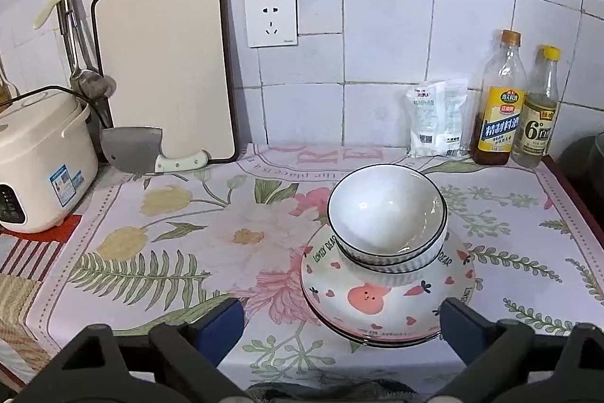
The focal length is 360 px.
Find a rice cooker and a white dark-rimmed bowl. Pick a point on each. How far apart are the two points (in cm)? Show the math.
Rice cooker: pixel (34, 158), depth ≈ 43.0 cm
White dark-rimmed bowl: pixel (388, 212), depth ≈ 41.4 cm
Difference across the image ≈ 57.8 cm
Depth difference = 43.0 - 41.4 = 1.6 cm
Distance = sqrt(difference across the image^2 + depth difference^2) = sqrt(57.8^2 + 1.6^2) = 57.8 cm
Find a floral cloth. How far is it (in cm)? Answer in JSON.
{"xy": [158, 249], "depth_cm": 49.3}
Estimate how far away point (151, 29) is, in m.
0.509
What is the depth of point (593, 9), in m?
0.469
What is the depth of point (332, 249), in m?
0.450
